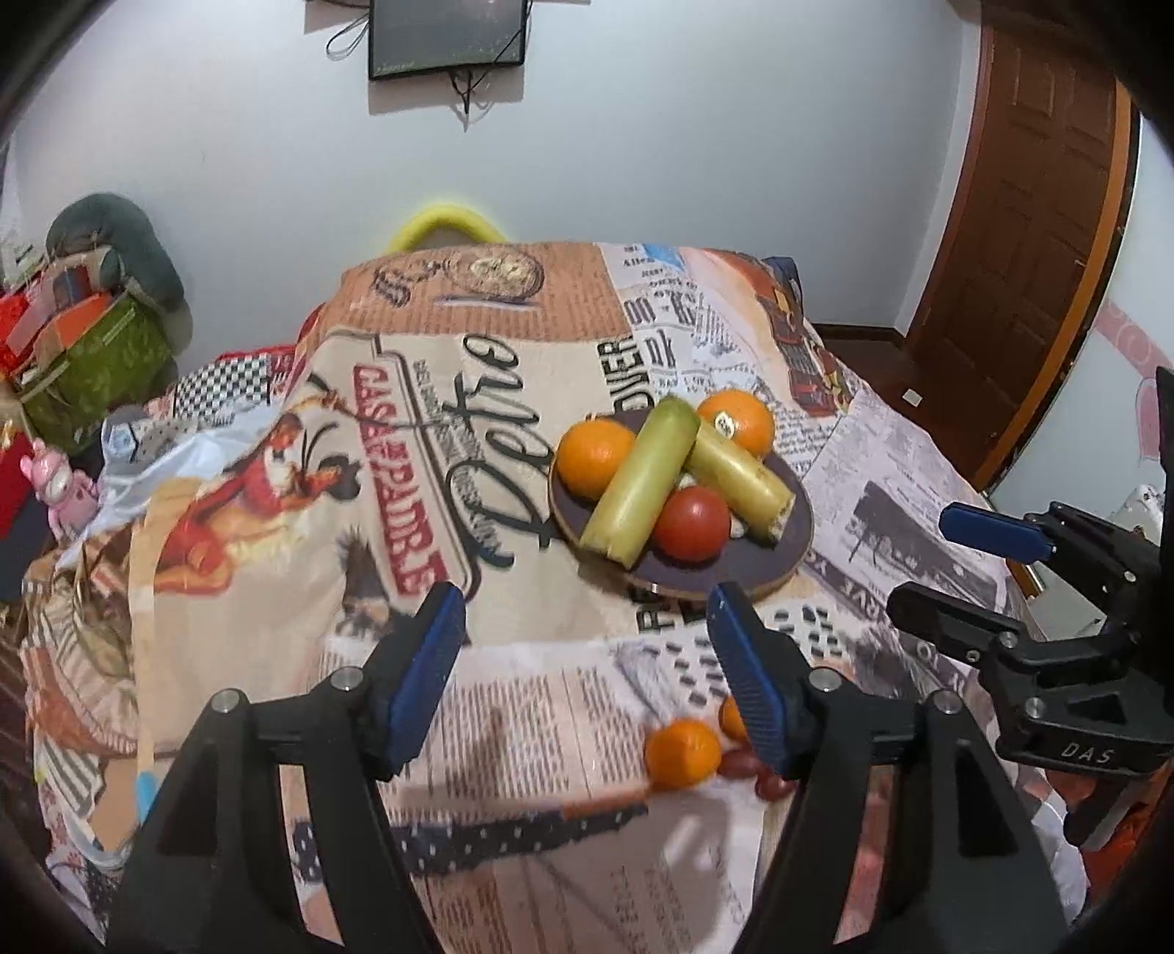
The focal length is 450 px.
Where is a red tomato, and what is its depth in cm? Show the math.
Location: (690, 531)
Edge pixels: (677, 560), (712, 490)
Apparent size = √((712 − 677)² + (560 − 490)²) = 78 px
Real size ≈ 4.7 cm
Distance from the camera = focal length × real size / apparent size = 450 × 4.7 / 78 = 27.1 cm
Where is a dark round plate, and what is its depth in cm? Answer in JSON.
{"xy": [760, 568], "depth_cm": 27.5}
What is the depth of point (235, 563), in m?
0.221
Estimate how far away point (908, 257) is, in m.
1.559
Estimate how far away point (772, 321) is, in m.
0.508
